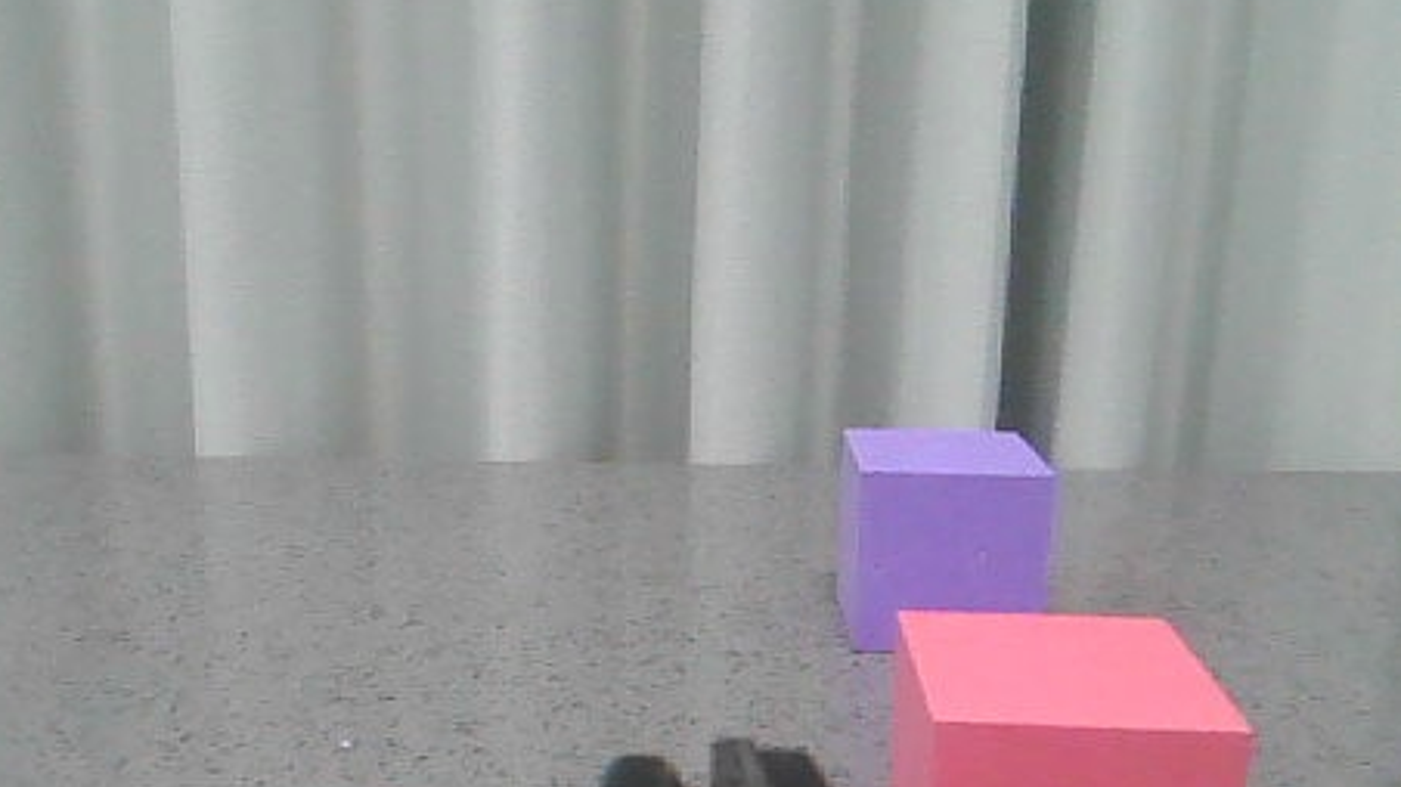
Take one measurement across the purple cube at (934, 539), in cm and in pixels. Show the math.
Real size ≈ 6.6 cm
Edges: (841, 539), (1052, 539)
Apparent size = 1052 - 841 = 211 px
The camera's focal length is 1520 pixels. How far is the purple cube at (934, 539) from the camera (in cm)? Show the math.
Distance = focal length · real size / apparent size = 1520 · 6.6 / 211 = 47.5 cm
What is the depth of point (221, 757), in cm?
39.9
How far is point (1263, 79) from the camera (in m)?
0.70
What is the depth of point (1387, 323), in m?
0.71
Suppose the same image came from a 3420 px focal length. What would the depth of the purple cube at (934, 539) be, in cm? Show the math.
Distance = focal length · real size / apparent size = 3420 · 6.6 / 211 = 107.0 cm
